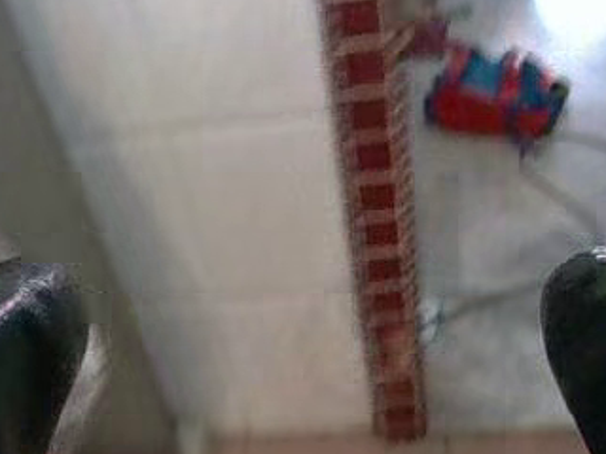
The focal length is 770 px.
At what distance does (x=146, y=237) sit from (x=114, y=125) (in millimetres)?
140

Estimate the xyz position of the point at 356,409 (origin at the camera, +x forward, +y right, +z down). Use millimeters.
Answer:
(1005, 69, 238)

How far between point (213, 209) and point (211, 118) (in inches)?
4.28

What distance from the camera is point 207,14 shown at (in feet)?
2.343

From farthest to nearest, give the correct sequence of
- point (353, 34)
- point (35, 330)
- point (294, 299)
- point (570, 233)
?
1. point (570, 233)
2. point (294, 299)
3. point (353, 34)
4. point (35, 330)

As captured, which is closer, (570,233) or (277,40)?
(277,40)

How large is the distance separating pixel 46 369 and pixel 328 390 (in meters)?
0.924

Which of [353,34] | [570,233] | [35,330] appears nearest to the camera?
[35,330]

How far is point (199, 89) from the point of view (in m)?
0.759

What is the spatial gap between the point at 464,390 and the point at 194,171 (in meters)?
0.500

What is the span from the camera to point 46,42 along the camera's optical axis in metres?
0.735

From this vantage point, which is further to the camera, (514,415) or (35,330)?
(514,415)

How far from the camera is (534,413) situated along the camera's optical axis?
1.006 meters

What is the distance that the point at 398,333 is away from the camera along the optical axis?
90.7 centimetres

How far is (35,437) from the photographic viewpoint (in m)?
0.083

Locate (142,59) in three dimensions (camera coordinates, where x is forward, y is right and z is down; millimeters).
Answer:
(743, -154, -161)

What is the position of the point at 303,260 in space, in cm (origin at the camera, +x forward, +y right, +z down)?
(87.0, 0.0, 3.7)

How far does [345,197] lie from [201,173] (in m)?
0.153

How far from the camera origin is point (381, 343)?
917 millimetres

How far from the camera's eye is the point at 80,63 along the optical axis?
2.454ft

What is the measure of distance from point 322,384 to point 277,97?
400 mm

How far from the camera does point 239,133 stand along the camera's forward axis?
0.784 metres
